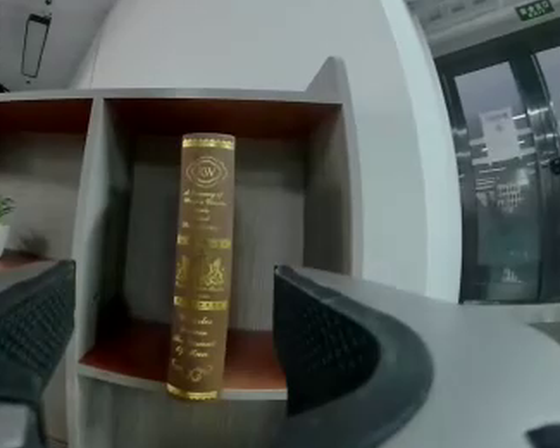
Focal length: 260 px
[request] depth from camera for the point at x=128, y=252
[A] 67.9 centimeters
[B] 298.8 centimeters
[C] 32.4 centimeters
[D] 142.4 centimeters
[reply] C
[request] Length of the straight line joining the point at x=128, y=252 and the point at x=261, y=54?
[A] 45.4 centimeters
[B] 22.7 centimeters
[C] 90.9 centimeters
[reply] A
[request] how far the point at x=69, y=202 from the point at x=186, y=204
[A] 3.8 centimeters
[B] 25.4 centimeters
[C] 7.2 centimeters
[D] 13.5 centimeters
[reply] B
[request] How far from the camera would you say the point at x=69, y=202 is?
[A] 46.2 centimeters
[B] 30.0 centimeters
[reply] B
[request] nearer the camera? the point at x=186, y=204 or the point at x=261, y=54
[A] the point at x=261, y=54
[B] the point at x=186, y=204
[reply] B
